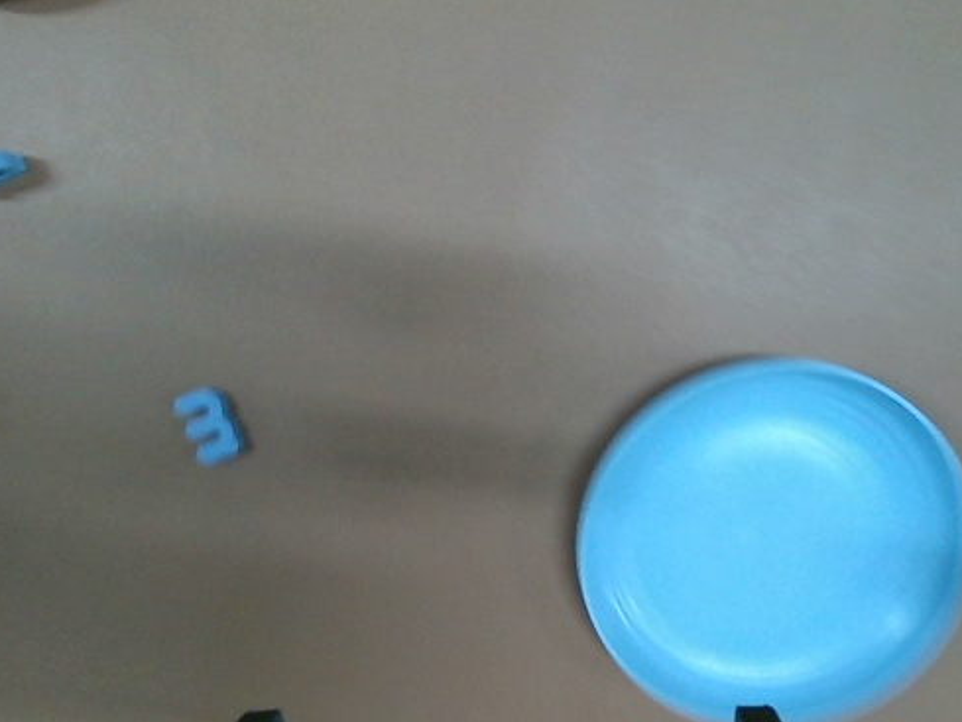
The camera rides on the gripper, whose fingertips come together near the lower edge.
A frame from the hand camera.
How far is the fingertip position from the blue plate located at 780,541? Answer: 27.0 centimetres, roughly.
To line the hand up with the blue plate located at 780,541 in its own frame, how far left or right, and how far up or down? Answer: The gripper should go 12.8 centimetres right and 2.1 centimetres down.
